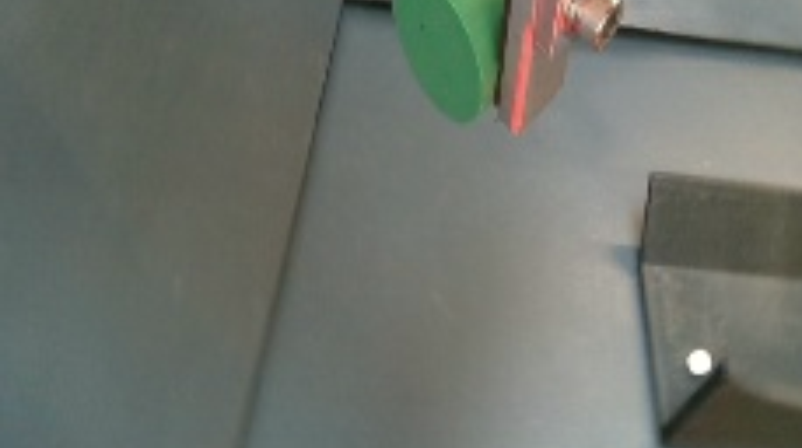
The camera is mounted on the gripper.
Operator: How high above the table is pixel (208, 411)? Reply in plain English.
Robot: Its height is 2.2 cm.
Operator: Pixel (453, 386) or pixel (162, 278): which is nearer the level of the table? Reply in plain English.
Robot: It's pixel (453, 386).
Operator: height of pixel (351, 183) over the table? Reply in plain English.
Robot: Its height is 0.0 cm.
